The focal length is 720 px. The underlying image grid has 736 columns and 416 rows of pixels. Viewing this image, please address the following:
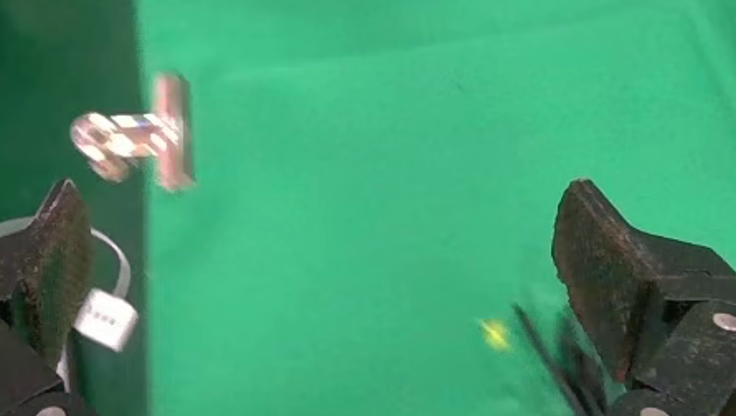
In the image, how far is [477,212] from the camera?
39.6 cm

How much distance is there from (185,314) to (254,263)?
4.5cm

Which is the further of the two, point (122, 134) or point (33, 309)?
point (122, 134)

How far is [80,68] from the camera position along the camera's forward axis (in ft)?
3.98

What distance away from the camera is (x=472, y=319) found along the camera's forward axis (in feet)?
1.23

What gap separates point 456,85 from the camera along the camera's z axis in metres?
0.43

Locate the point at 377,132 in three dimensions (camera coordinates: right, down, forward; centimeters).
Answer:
(0.4, -4.3, 41.2)

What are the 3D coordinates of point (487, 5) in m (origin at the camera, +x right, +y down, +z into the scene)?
(0.072, -0.124, 0.447)

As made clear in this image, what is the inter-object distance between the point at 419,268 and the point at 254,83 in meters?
0.15

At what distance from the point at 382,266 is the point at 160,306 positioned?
118 millimetres

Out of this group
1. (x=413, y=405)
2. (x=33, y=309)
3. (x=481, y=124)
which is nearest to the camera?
(x=33, y=309)

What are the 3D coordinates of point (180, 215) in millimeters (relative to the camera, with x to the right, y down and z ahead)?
(-104, 4, 391)

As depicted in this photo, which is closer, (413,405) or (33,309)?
(33,309)

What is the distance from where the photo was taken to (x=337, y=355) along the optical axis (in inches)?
14.38

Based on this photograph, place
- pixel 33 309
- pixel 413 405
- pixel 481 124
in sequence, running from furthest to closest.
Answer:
pixel 481 124
pixel 413 405
pixel 33 309

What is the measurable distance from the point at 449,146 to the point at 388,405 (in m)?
0.14

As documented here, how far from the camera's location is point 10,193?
1.12 meters

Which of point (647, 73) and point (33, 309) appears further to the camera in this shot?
point (647, 73)

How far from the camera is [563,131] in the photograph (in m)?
0.42

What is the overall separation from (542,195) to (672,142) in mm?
80

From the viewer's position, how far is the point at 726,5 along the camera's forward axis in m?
0.45

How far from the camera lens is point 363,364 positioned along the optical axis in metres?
0.36

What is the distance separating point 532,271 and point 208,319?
16.8cm
